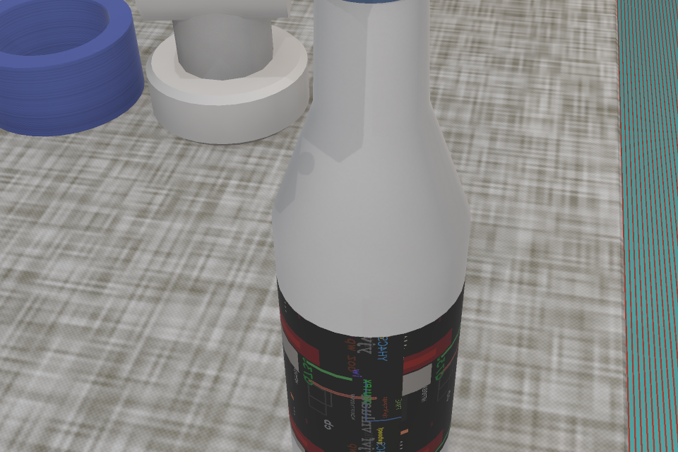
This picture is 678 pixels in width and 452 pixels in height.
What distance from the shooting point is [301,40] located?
2.064ft

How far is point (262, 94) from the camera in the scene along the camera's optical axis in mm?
517

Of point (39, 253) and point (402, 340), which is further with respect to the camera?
point (39, 253)

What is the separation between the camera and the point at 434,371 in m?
0.28

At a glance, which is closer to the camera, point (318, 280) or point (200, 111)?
point (318, 280)

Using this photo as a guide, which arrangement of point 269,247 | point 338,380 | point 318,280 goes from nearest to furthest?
point 318,280, point 338,380, point 269,247

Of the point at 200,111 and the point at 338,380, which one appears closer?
the point at 338,380

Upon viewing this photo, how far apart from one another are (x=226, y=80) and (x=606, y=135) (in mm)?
228

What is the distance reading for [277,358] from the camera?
408mm

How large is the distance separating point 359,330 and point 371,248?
30 mm

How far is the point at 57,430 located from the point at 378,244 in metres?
0.20

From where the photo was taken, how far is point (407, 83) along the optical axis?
227mm

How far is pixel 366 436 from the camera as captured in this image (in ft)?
0.97

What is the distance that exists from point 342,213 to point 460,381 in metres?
0.18

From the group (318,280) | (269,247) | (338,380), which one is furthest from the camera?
(269,247)

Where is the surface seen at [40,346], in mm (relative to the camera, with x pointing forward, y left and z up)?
(417, 139, -56)

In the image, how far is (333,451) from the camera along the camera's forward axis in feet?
1.00

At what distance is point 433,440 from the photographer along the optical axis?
1.019 feet

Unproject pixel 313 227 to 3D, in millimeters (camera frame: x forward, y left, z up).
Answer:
(248, 7, 0)

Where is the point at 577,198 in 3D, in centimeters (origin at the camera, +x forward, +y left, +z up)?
(49.1, -13.1, 1.5)

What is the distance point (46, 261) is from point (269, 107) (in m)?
0.15

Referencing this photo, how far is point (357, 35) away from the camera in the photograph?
0.709 feet

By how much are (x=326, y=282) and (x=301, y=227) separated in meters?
0.02
